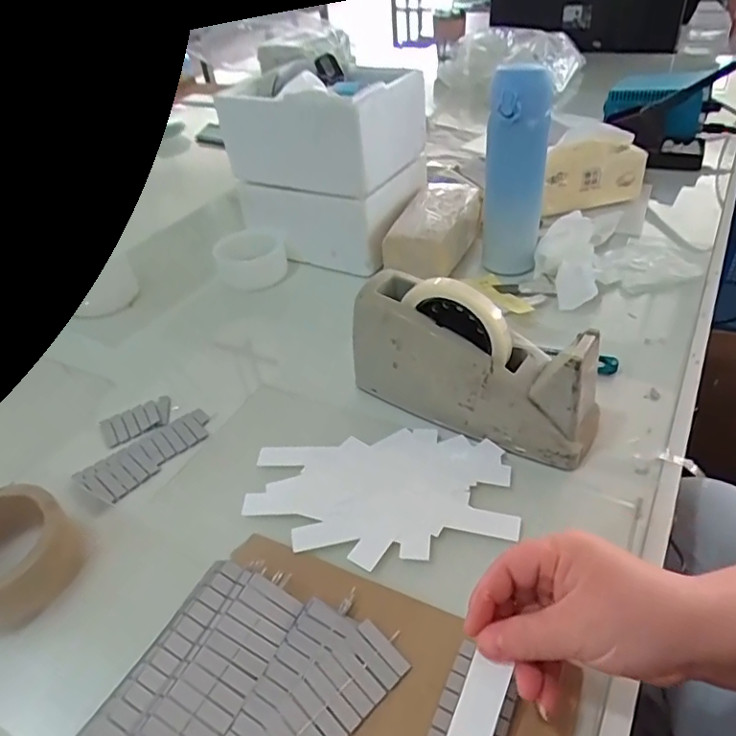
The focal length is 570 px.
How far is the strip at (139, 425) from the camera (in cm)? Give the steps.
Edges: (101, 434), (171, 404)
Physical span ≈ 7.2 cm
Span in pixels = √((171 - 101)² + (434 - 404)²) = 76 px
Distance = focal length · physical span / span in pixels = 570 · 7.2 / 76 = 54.0 cm
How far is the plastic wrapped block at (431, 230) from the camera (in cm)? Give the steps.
Edges: (468, 183), (406, 273)
Physical span ≈ 13.5 cm
Span in pixels = √((468 - 406)² + (273 - 183)²) = 109 px
Distance = focal length · physical span / span in pixels = 570 · 13.5 / 109 = 70.6 cm
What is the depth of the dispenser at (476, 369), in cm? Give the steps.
Edges: (353, 319), (598, 408)
Physical span ≈ 21.9 cm
Span in pixels = √((598 - 353)² + (408 - 319)²) = 261 px
Distance = focal length · physical span / span in pixels = 570 · 21.9 / 261 = 47.8 cm
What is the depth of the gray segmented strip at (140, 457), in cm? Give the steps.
Edges: (85, 490), (208, 417)
Physical span ≈ 12.8 cm
Span in pixels = √((208 - 85)² + (490 - 417)²) = 143 px
Distance = focal length · physical span / span in pixels = 570 · 12.8 / 143 = 51.0 cm
